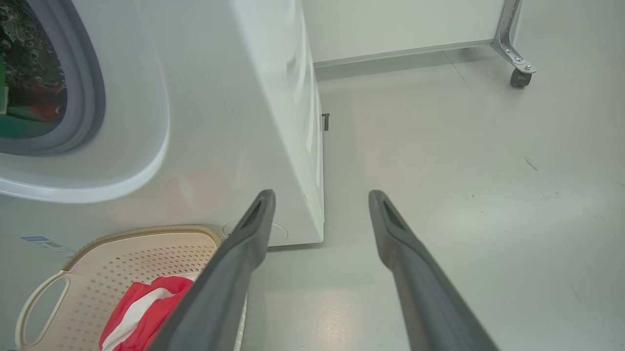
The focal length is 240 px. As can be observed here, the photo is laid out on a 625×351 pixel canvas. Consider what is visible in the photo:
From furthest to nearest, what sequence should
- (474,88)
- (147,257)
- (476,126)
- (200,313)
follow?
(474,88), (476,126), (147,257), (200,313)

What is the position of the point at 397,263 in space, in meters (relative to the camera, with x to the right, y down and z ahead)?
(0.027, 0.028, 0.075)

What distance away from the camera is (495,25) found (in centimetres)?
65.5

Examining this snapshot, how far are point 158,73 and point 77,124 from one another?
0.390 feet

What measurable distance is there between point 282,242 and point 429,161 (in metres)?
0.359

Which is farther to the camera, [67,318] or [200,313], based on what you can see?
[67,318]

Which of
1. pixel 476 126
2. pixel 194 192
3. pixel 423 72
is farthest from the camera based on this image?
pixel 423 72

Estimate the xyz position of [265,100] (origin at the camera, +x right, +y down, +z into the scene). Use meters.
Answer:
(-0.037, -0.062, 0.199)

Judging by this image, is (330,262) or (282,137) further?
(330,262)

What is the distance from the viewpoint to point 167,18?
0.151m

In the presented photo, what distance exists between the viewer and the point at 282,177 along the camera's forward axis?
27.6 cm

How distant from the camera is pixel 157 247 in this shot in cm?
38.6

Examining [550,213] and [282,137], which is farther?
[550,213]

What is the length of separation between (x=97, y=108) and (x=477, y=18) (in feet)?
2.861

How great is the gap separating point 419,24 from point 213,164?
0.711 metres

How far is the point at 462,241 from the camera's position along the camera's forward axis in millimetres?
400

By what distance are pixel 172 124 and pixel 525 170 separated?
1.998 feet

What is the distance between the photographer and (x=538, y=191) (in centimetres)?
43.2

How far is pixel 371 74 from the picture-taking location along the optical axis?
31.71 inches

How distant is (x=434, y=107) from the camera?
0.641 metres

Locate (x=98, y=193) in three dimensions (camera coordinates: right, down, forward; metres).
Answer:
(-0.282, 0.025, 0.313)

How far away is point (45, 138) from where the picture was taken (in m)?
0.252

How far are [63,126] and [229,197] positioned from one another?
18.4 centimetres
